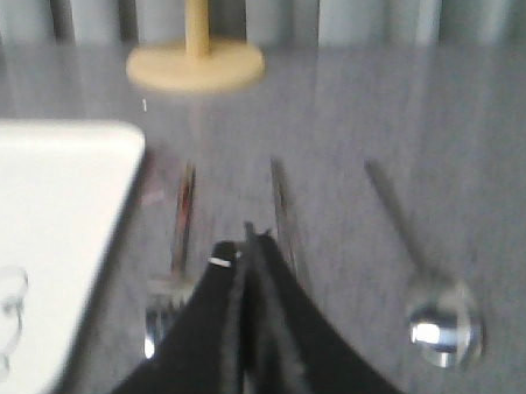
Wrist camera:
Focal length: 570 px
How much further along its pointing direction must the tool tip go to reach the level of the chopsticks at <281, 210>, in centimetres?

It's 22.7 cm.

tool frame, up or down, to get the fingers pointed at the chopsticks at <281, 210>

Go down.

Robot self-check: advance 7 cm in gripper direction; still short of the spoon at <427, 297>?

Yes

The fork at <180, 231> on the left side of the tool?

Yes

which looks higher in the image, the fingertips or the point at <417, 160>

In the image, the point at <417, 160> appears higher than the fingertips.

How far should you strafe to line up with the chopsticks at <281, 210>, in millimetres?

About 24 mm to the right, I think.

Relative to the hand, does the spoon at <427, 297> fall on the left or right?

Going by the photo, right.

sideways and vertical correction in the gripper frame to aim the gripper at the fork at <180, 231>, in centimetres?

Move 3.9 cm to the left and 11.0 cm down.

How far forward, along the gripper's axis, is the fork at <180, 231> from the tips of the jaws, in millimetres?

Roughly 205 mm ahead of the tips.

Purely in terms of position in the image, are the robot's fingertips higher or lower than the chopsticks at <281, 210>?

The robot's fingertips are lower in the image.

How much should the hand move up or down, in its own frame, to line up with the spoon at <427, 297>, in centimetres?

Move the gripper 11.3 cm down.

